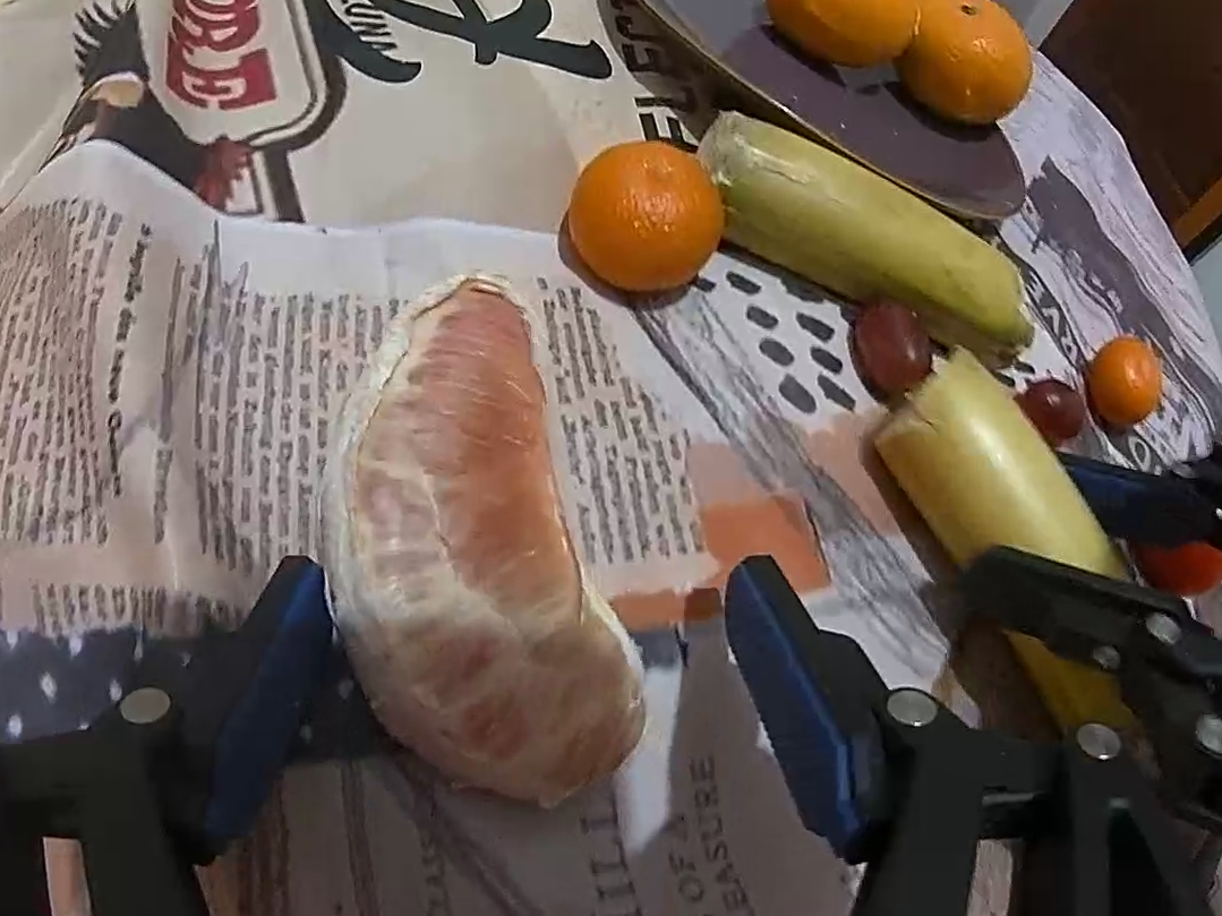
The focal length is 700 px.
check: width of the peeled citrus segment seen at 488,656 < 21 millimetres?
No
